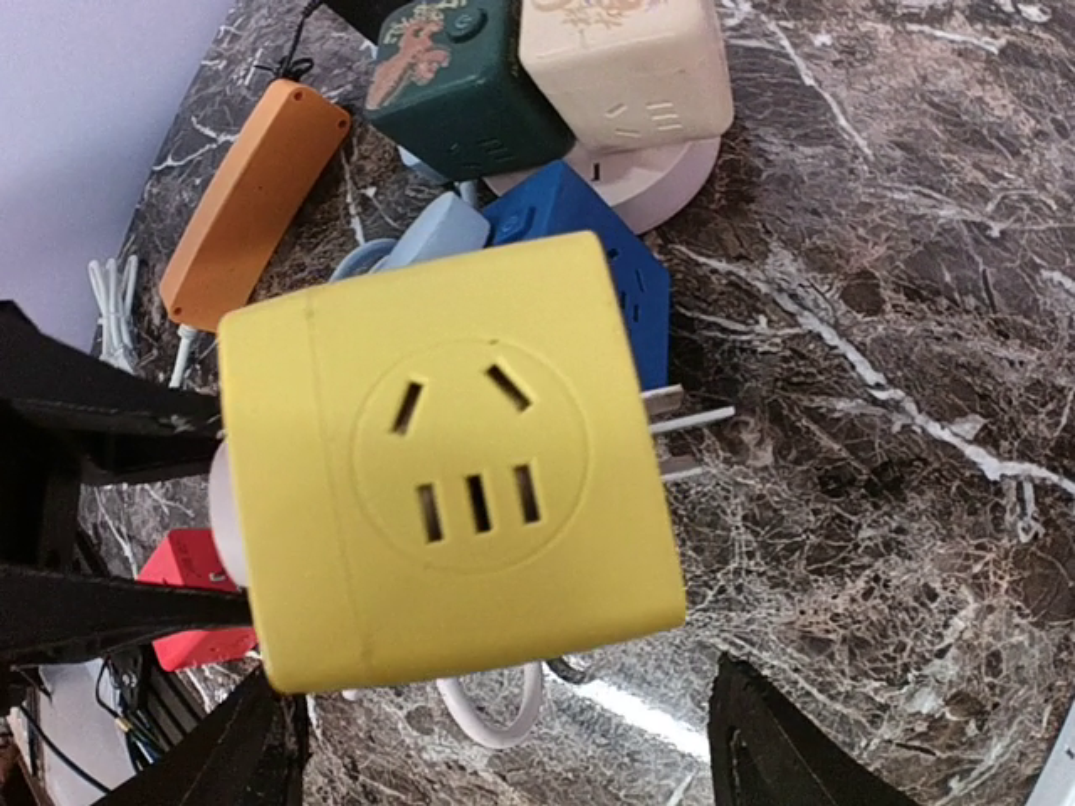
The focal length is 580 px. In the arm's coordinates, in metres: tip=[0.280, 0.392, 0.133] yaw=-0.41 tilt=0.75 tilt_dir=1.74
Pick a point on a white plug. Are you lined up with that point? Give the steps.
White plug: pixel (635, 76)
Where the gripper would land if lowered vertically: (672, 593)
Offset right in the picture ≈ 0.016 m, after correcting for the viewing angle (in raw pixels, the point is left of the landing spot)
Offset up in the picture ≈ 0.153 m
Picture right, in the arm's axes = (cos(yaw), sin(yaw)) = (cos(-0.41), sin(-0.41)) = (0.917, -0.399)
Picture up, in the arm's axes = (-sin(yaw), cos(yaw)) = (0.399, 0.917)
Move = offset right * picture right + offset up * picture up = 0.016 * (0.917, -0.399) + 0.153 * (0.399, 0.917) = (0.076, 0.134) m
Target = tip + move = (0.280, 0.392) + (0.076, 0.134) = (0.356, 0.526) m
Distance to move = sqrt(0.076^2 + 0.134^2) = 0.154 m
Lined up (within 0.02 m)? 0.154 >= 0.02, so no
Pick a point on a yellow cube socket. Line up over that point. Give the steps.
Yellow cube socket: pixel (445, 477)
Where the gripper would land if lowered vertically: (672, 593)
Offset right in the picture ≈ 0.003 m
Offset up in the picture ≈ 0.038 m
Picture right, in the arm's axes = (cos(yaw), sin(yaw)) = (cos(-0.41), sin(-0.41)) = (0.917, -0.399)
Picture up, in the arm's axes = (-sin(yaw), cos(yaw)) = (0.399, 0.917)
Move = offset right * picture right + offset up * picture up = 0.003 * (0.917, -0.399) + 0.038 * (0.399, 0.917) = (0.018, 0.034) m
Target = tip + move = (0.280, 0.392) + (0.018, 0.034) = (0.298, 0.426) m
Distance to move = sqrt(0.018^2 + 0.034^2) = 0.038 m
Already lined up (within 0.02 m)? 0.038 >= 0.02, so no
